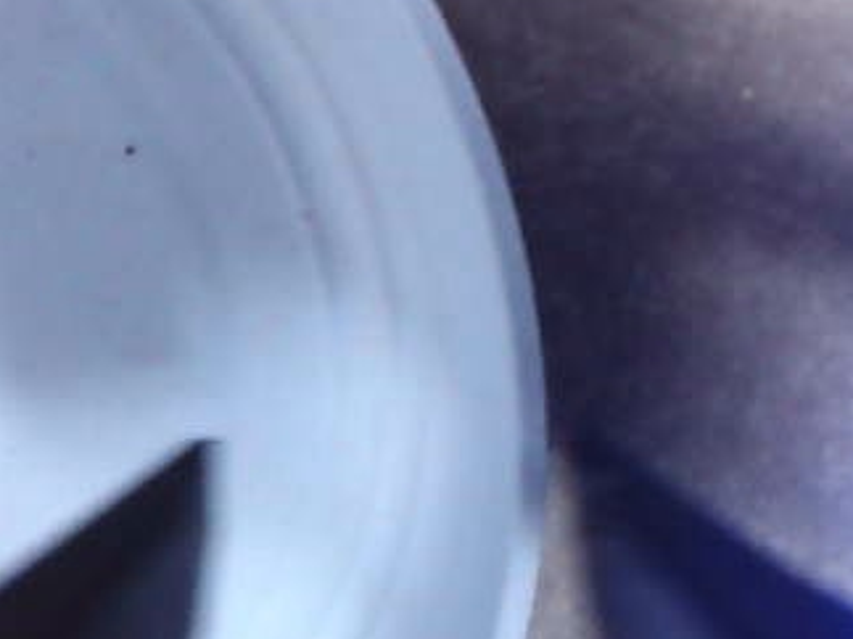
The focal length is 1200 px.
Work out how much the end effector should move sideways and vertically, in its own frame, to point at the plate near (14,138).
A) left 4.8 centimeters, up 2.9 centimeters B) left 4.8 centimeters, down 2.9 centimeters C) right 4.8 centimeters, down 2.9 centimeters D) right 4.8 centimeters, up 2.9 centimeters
A) left 4.8 centimeters, up 2.9 centimeters

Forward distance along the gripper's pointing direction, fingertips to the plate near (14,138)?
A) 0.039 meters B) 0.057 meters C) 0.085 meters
A) 0.039 meters

